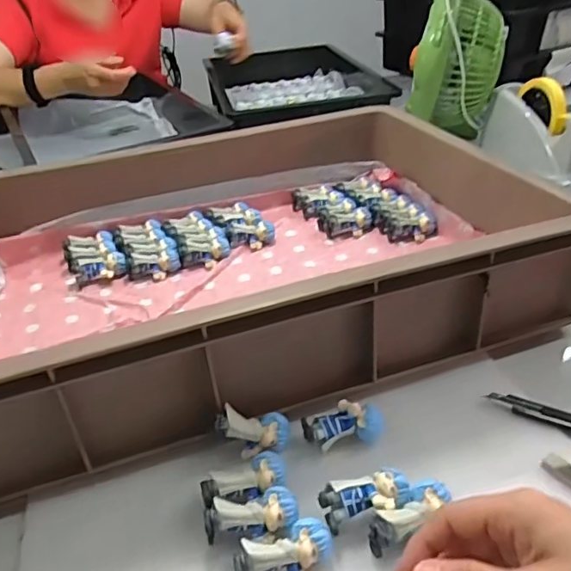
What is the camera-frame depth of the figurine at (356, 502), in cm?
35.4
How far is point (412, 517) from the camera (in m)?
0.333
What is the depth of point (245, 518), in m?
0.336
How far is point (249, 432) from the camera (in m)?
0.389
